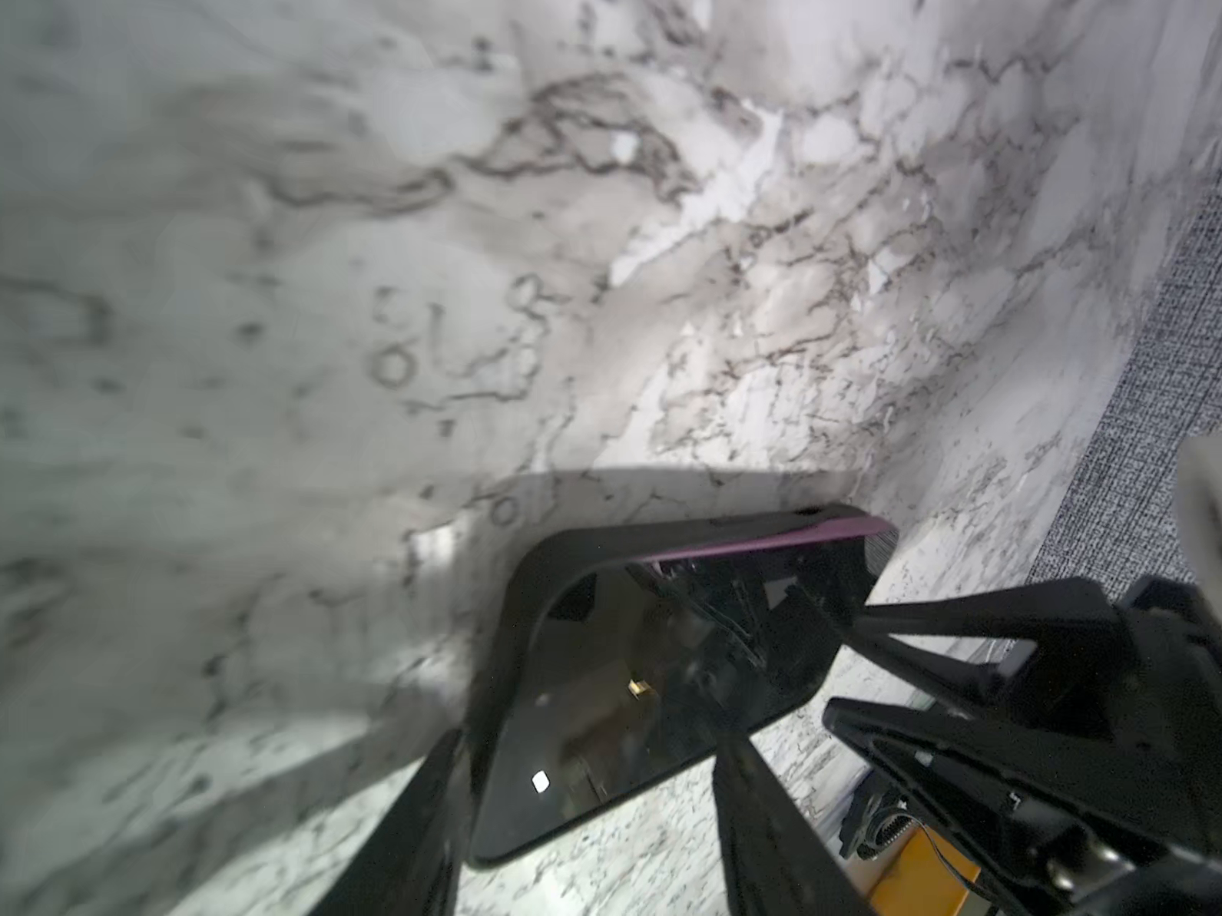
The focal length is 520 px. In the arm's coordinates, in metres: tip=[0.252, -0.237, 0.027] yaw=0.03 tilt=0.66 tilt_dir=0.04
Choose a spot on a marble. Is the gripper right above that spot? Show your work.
Marble: pixel (316, 293)
Going straight down, the gripper lands at: (545, 717)
Gap right in the picture: about -0.025 m
Gap up in the picture: about 0.078 m
Picture right, in the arm's axes = (cos(yaw), sin(yaw)) = (cos(0.03), sin(0.03)) = (1.000, 0.030)
Picture up, in the arm's axes = (-sin(yaw), cos(yaw)) = (-0.030, 1.000)
Move = gap right * picture right + gap up * picture up = -0.025 * (1.000, 0.030) + 0.078 * (-0.030, 1.000) = (-0.027, 0.077) m
New position = tip + move = (0.252, -0.237) + (-0.027, 0.077) = (0.225, -0.160) m
Length of the move = sqrt((-0.027)^2 + 0.077^2) = 0.082 m
Lined up (within 0.02 m)? 0.082 >= 0.02, so no
